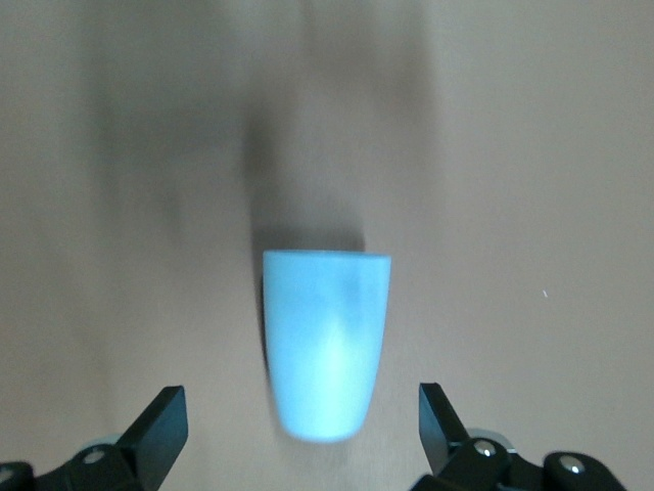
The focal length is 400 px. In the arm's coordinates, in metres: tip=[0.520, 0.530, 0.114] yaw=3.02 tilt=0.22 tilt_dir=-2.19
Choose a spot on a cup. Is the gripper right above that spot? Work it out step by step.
Cup: pixel (328, 339)
Spot straight below the gripper: (298, 363)
Error right in the picture ≈ 0.016 m
Error up in the picture ≈ 0.014 m
Picture right, in the arm's axes = (cos(yaw), sin(yaw)) = (cos(3.02), sin(3.02)) = (-0.993, 0.121)
Picture up, in the arm's axes = (-sin(yaw), cos(yaw)) = (-0.121, -0.993)
Move = error right · picture right + error up · picture up = 0.016 · (-0.993, 0.121) + 0.014 · (-0.121, -0.993) = (-0.018, -0.012) m
Target = tip + move = (0.520, 0.530) + (-0.018, -0.012) = (0.502, 0.518) m
Distance to move = √((-0.018)² + (-0.012)²) = 0.022 m
Lined up (within 0.02 m)? 0.022 ≥ 0.02, so no
